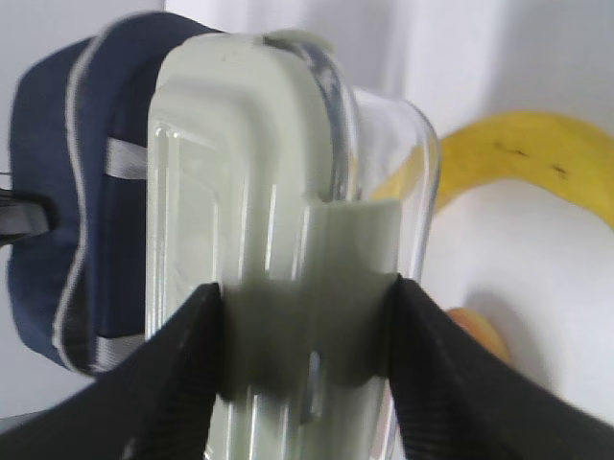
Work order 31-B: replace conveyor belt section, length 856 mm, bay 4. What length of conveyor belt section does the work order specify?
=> The work order specifies a length of 856 mm.
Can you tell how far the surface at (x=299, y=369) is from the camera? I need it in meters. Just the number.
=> 0.106
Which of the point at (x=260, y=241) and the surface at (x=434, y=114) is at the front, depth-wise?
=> point at (x=260, y=241)
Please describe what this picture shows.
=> A pale greenish, rounded object fills the centre of the view between dark gripper fingers, with a yellow curved object and a smaller orange-yellow item on a white surface and a dark navy item with grey trim at the left.
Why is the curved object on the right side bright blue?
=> It is yellow, not blue.
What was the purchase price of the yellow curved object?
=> The photo does not show what the yellow curved object cost.
